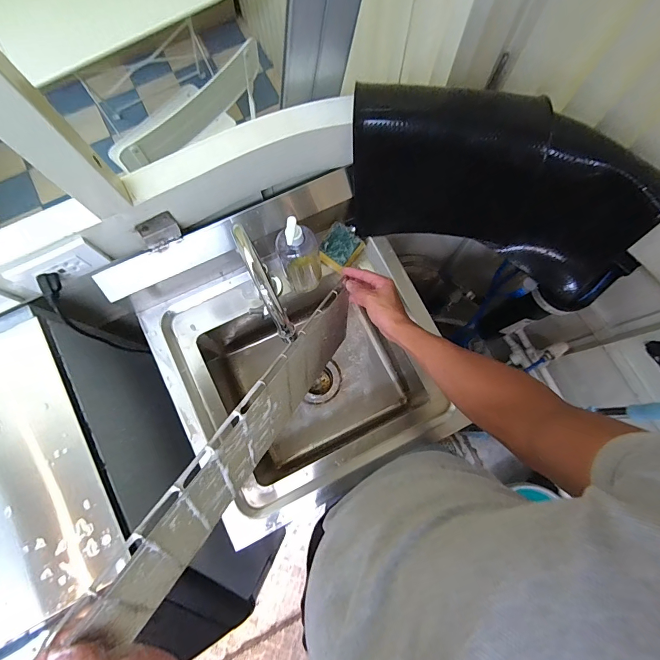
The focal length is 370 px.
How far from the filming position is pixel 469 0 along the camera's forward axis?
63.4 cm

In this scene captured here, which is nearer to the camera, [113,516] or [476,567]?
[476,567]

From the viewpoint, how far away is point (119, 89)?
1725 millimetres

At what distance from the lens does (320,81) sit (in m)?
0.588

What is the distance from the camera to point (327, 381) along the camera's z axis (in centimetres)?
90.7

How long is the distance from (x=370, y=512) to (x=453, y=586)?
18.7 centimetres

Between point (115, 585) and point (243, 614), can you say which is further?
point (243, 614)

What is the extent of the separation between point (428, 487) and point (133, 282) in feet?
1.807

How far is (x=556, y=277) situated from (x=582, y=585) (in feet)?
1.971

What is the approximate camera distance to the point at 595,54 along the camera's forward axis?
64.6 centimetres

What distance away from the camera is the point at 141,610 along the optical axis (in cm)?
41.6

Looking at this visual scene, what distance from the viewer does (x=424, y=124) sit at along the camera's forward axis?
572 mm

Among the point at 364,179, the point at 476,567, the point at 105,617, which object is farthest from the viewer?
the point at 364,179

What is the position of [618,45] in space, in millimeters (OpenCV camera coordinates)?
(478, -469, 612)

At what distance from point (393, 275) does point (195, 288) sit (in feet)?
1.244

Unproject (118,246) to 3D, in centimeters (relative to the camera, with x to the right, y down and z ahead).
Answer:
(-33.5, -13.1, 61.2)

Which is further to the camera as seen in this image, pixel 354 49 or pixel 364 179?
pixel 354 49

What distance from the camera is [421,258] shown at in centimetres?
116.5

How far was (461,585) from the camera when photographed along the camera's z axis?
0.206 metres

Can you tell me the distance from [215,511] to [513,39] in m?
0.979

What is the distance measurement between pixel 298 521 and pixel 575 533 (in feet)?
4.447

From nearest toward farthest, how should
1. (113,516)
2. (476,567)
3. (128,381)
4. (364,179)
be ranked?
1. (476,567)
2. (113,516)
3. (364,179)
4. (128,381)

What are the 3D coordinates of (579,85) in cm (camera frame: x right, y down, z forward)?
(46.8, -45.5, 69.2)
